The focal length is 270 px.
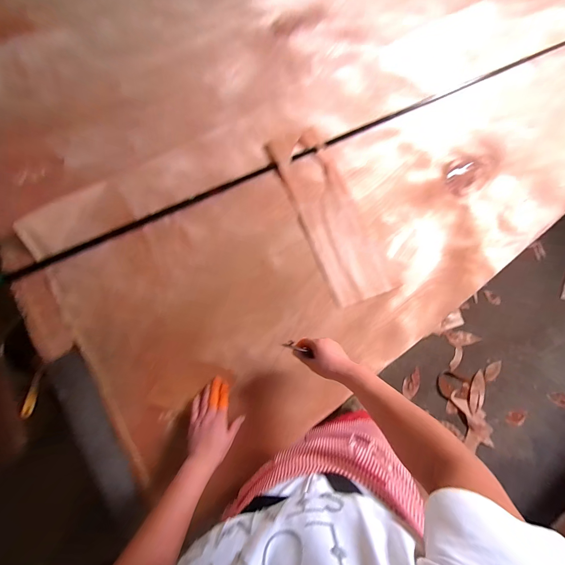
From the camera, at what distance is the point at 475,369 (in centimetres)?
132.4

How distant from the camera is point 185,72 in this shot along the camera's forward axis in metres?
0.796

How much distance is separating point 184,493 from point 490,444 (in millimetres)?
1372

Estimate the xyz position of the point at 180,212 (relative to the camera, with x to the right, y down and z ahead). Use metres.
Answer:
(-0.269, -0.183, 0.718)

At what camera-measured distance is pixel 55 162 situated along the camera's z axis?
75.0 cm

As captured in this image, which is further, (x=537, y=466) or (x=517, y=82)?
(x=537, y=466)

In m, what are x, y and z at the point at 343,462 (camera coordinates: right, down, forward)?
(0.108, 0.319, 0.485)

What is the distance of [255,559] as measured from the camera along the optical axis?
0.733 ft

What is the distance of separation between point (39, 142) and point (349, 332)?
3.082 ft

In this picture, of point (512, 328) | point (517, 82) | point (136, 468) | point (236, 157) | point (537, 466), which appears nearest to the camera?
point (136, 468)

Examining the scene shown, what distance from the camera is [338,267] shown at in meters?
0.679

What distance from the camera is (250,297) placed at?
64.2 cm

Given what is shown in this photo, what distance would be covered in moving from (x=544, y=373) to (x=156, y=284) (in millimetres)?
1752

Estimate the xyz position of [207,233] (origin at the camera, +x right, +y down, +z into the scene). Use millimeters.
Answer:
(-184, -120, 669)

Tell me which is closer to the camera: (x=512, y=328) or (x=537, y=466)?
(x=537, y=466)

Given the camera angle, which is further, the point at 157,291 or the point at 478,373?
the point at 478,373

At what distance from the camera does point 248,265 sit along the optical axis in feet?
2.157

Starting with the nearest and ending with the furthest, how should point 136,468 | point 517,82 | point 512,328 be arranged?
point 136,468
point 517,82
point 512,328

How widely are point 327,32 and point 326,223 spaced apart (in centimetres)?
71.4

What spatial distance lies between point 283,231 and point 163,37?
0.666 m

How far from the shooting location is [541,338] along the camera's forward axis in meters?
1.380

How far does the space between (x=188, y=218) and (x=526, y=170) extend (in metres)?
0.958

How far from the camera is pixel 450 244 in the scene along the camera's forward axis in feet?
2.265
